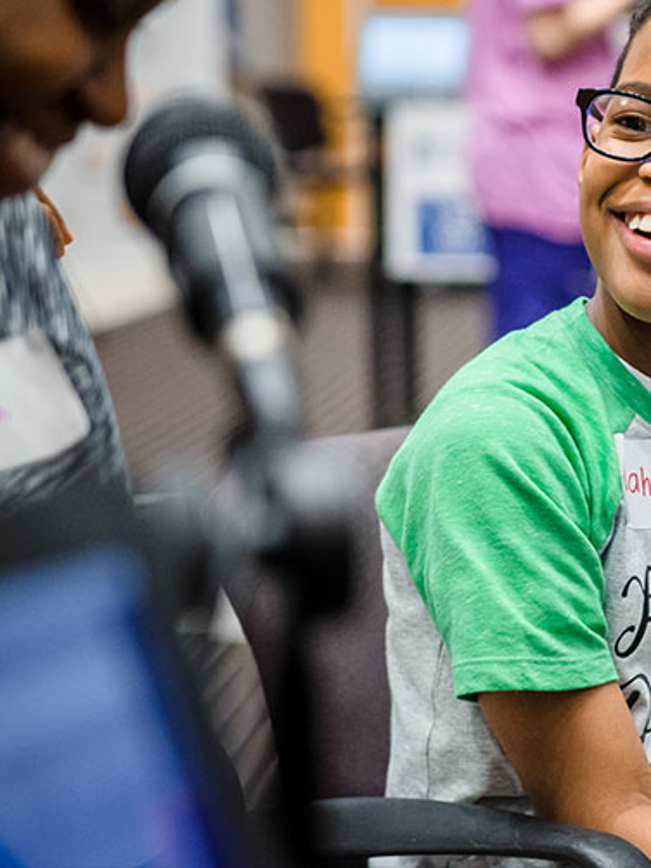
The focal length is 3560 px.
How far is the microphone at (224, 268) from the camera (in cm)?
127.5
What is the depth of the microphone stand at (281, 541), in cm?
119.6
